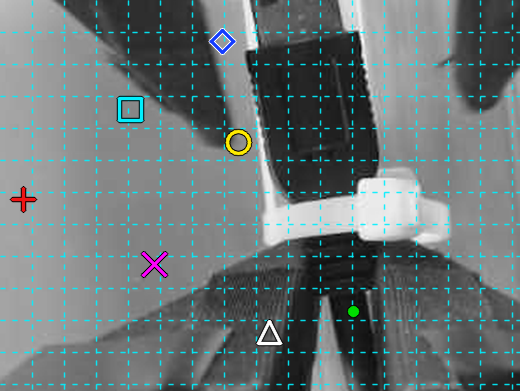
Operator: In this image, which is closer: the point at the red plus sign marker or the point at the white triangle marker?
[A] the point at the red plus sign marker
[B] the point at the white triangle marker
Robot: B
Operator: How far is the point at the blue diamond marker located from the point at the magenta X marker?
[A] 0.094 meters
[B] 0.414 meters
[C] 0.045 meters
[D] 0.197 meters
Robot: C
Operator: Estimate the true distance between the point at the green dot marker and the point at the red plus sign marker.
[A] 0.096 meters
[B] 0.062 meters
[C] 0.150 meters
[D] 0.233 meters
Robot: A
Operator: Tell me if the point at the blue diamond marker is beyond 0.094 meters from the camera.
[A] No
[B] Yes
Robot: B
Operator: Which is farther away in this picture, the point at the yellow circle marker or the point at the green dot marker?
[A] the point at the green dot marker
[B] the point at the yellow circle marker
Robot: B
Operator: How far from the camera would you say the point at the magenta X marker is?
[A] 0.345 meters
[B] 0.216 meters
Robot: B
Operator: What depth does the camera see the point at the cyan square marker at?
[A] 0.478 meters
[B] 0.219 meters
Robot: B
